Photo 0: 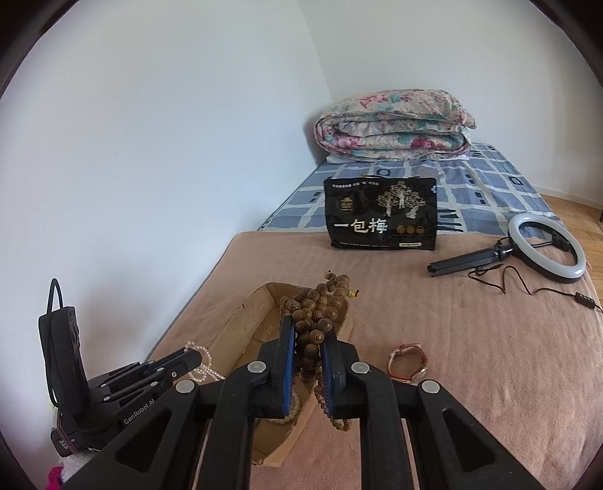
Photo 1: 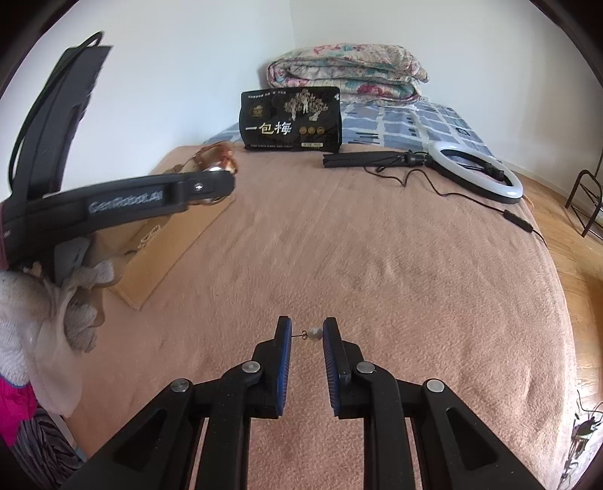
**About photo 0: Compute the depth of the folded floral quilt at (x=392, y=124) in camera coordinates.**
83.3 centimetres.

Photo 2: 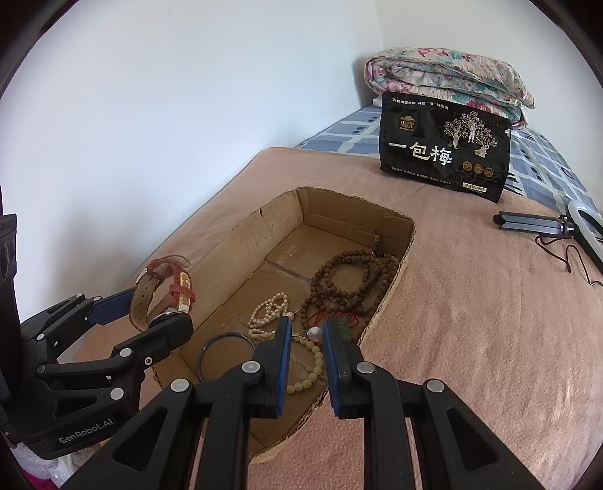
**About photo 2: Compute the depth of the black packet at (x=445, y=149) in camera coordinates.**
30.1 centimetres.

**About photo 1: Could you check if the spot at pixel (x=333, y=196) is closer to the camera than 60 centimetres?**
Yep.

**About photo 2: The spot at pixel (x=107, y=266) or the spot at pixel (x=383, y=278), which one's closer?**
The spot at pixel (x=383, y=278).

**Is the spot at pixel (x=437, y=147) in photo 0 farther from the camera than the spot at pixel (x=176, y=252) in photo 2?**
Yep.

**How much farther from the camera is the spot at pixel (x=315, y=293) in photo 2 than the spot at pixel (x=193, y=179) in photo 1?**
11.7 centimetres.

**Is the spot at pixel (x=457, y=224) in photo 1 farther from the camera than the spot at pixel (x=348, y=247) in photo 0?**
Nope.

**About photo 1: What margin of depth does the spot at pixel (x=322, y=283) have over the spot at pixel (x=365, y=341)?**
4.8 centimetres.

